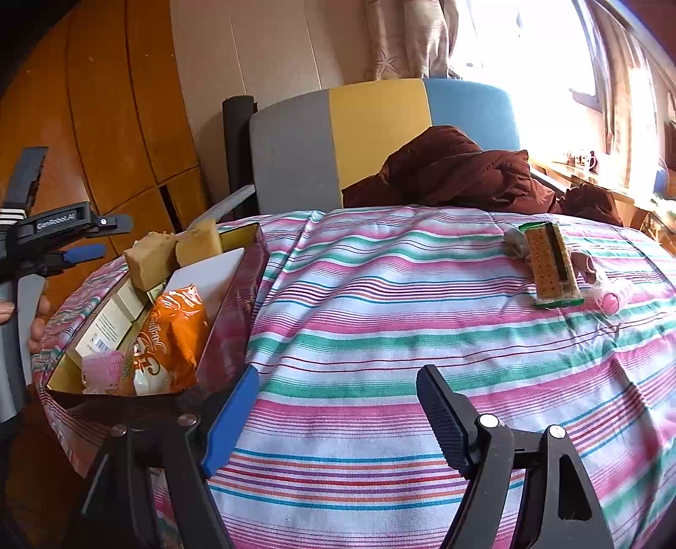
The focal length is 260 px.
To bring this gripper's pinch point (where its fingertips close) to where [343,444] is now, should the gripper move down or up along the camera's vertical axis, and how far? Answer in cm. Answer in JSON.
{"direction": "down", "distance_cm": 5.5}

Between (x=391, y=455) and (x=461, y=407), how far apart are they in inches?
3.07

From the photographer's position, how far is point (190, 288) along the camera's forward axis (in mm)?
207

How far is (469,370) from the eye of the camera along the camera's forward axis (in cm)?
17.1

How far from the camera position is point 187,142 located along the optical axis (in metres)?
1.118

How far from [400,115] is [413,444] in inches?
39.67

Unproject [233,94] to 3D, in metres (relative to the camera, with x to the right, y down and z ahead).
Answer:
(-0.553, -1.078, 0.989)

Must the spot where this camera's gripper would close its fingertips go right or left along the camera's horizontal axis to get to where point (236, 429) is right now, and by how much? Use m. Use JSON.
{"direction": "left", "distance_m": 0.037}

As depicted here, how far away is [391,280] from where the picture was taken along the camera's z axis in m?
0.271

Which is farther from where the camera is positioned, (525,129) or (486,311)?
(525,129)

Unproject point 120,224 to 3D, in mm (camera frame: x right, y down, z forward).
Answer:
(-199, -67, 168)

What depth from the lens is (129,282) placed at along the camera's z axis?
0.290 meters

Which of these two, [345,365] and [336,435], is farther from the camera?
[345,365]

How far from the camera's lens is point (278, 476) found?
0.127m

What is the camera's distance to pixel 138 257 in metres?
0.259

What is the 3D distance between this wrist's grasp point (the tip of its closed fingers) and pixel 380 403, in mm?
57

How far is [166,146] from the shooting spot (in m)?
0.975

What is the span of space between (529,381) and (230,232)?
389 mm

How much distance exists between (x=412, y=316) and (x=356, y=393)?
0.090 metres

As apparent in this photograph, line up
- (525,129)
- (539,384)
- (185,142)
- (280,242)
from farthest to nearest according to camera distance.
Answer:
(185,142) > (525,129) > (280,242) > (539,384)

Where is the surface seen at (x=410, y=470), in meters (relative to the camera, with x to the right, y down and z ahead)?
(0.042, 0.100, 0.121)

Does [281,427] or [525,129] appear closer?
[281,427]

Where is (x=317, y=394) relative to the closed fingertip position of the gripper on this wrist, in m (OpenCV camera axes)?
(-0.016, 0.033, 0.047)

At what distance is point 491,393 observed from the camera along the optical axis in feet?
0.494

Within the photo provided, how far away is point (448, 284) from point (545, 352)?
4.94 inches

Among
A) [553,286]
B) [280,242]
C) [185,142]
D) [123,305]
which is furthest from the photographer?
[185,142]

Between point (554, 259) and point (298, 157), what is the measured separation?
0.970 m
